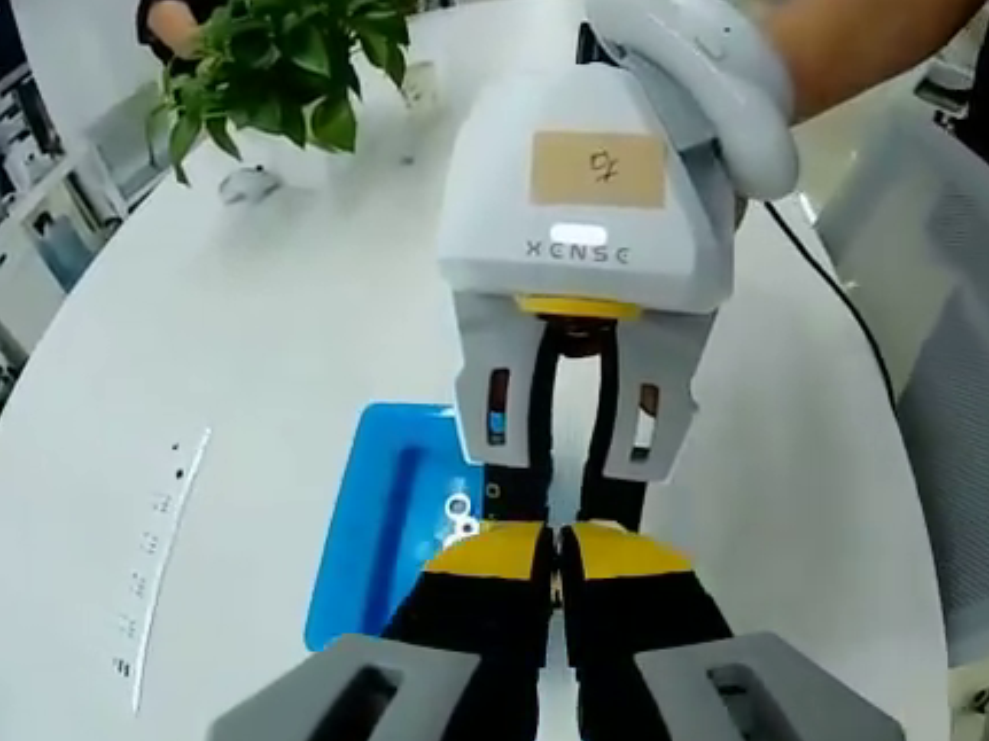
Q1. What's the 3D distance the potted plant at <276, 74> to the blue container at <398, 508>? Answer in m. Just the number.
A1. 0.485

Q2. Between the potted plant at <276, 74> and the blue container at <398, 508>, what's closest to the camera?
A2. blue container

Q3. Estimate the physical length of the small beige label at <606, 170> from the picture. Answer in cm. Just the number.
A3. 2.5

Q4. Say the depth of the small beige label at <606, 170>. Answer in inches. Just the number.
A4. 3.5

